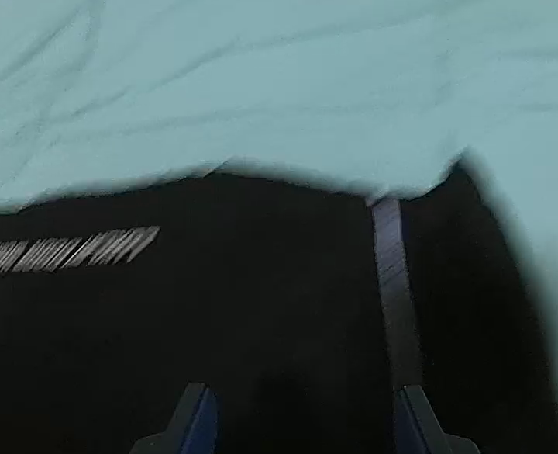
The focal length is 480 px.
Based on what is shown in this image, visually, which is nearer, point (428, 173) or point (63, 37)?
point (428, 173)

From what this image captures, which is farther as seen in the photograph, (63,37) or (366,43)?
(63,37)

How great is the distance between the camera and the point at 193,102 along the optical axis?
1.161ft

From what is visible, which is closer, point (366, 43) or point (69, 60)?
point (366, 43)

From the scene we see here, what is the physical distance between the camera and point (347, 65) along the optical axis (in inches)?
12.54

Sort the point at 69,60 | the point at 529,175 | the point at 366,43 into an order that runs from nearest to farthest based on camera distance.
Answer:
the point at 529,175 < the point at 366,43 < the point at 69,60

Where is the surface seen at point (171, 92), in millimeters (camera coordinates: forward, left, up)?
(366, 85, 107)

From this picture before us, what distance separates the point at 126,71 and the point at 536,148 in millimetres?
328

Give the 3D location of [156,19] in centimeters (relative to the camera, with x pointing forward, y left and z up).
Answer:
(39.8, 11.2, 19.0)

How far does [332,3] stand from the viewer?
0.337 meters

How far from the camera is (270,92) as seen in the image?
33.3 cm

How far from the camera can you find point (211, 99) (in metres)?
0.349

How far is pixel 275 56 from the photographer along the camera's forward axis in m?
0.343

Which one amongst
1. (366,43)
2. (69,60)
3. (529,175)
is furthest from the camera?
(69,60)

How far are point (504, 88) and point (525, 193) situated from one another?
0.074 meters

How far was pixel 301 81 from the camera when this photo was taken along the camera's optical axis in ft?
1.075

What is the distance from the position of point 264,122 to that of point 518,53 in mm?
177

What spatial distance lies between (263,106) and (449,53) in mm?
133

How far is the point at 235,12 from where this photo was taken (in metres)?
0.368

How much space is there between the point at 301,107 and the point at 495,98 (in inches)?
5.02

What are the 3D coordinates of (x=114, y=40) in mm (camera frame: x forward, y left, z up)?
(410, 155, 177)

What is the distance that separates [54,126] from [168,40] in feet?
0.418

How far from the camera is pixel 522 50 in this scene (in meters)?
0.270
